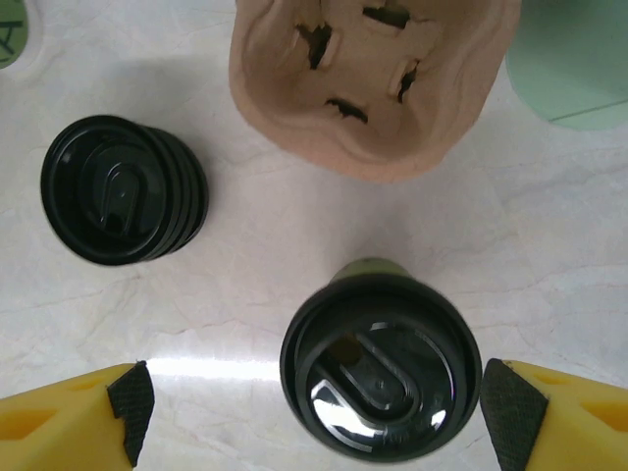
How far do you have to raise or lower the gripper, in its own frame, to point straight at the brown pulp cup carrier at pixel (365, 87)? Up by 2.1 inches.
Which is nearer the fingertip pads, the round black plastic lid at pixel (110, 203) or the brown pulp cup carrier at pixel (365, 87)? The brown pulp cup carrier.
